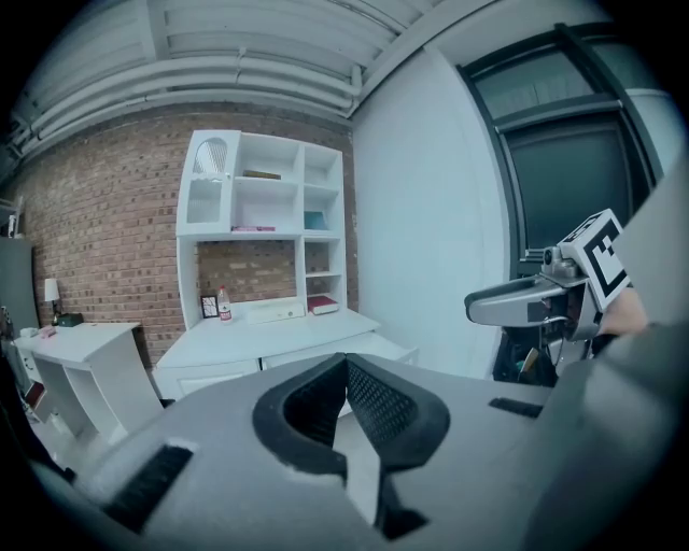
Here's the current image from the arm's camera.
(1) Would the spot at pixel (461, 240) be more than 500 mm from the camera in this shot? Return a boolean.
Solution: true
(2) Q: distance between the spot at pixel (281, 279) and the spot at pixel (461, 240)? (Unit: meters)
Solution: 1.211 m
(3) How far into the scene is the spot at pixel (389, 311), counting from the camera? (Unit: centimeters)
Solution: 123.1 cm
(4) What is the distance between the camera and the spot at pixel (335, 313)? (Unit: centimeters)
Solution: 103.0 cm
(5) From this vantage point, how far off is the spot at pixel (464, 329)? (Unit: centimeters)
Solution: 73.7 cm
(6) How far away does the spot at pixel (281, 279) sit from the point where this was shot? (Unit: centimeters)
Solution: 120.8 cm
